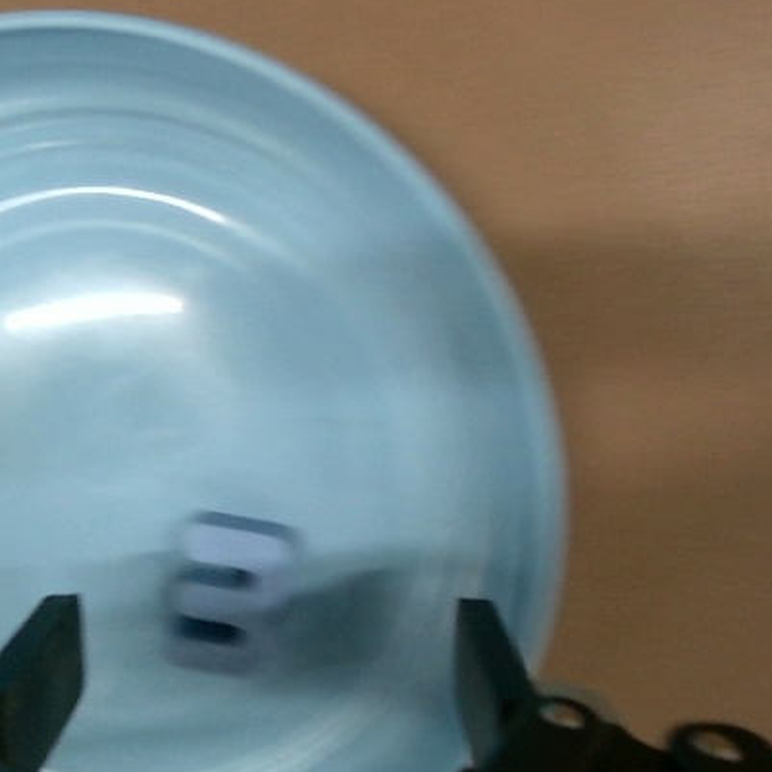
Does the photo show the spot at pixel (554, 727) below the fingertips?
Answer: Yes.
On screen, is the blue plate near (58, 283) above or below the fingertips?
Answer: In the shot, the blue plate near (58, 283) is above the fingertips.
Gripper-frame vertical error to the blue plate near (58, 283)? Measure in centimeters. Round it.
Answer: Move 8 centimetres up.
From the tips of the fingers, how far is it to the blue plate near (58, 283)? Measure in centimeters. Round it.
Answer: About 9 centimetres from the blue plate.
